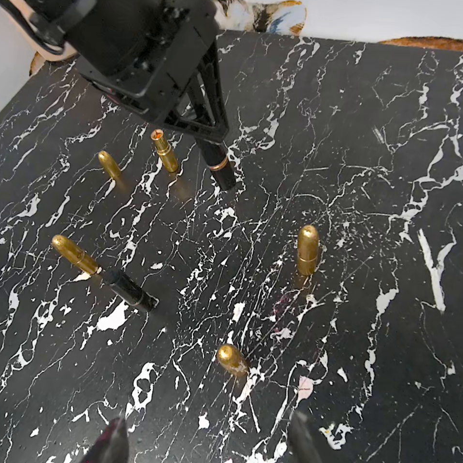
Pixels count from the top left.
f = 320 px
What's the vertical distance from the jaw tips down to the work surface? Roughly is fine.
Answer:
about 22 centimeters
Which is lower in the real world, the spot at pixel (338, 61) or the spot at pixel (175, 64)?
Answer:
the spot at pixel (338, 61)
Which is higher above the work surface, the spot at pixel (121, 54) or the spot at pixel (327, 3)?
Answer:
the spot at pixel (121, 54)
